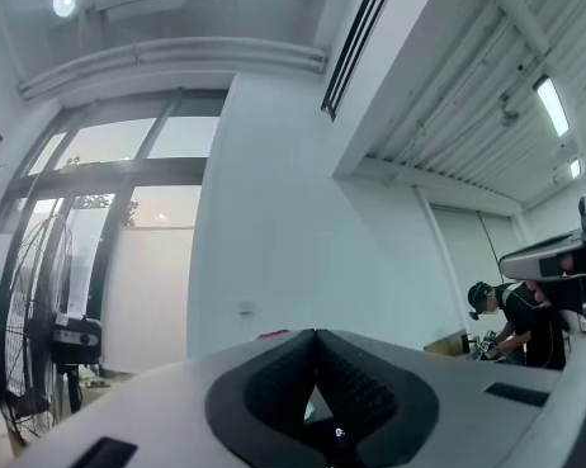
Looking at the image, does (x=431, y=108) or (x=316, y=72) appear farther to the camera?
(x=316, y=72)

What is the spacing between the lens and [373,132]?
1438mm

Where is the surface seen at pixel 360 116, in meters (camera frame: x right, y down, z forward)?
(0.520, -0.950, 1.336)

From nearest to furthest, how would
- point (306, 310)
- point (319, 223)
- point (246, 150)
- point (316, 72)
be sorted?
point (306, 310)
point (319, 223)
point (246, 150)
point (316, 72)

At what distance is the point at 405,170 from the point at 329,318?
210.8cm

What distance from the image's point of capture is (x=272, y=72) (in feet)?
9.745

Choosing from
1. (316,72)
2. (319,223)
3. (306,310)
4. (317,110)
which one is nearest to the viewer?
(306,310)

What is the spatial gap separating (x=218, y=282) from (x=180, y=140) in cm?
212.6

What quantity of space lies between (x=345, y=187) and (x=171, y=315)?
2027mm

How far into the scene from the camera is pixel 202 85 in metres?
2.893

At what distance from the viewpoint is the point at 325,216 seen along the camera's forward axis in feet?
5.634

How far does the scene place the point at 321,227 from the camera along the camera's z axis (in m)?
1.655

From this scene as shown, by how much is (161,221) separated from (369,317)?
2.141 metres

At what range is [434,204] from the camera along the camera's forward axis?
8.268 feet

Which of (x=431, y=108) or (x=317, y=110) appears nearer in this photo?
(x=431, y=108)

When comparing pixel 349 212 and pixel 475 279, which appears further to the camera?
pixel 475 279

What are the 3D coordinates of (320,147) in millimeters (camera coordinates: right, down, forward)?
(307, -1025, 2146)

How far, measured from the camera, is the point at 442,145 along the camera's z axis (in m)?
1.864

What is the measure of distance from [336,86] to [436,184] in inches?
76.85

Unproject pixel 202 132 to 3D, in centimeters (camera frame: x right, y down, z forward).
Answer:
(-127.9, -140.4, 241.7)

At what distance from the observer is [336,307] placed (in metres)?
1.367

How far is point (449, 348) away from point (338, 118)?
2.556 m

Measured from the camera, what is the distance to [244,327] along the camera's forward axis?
1200 mm
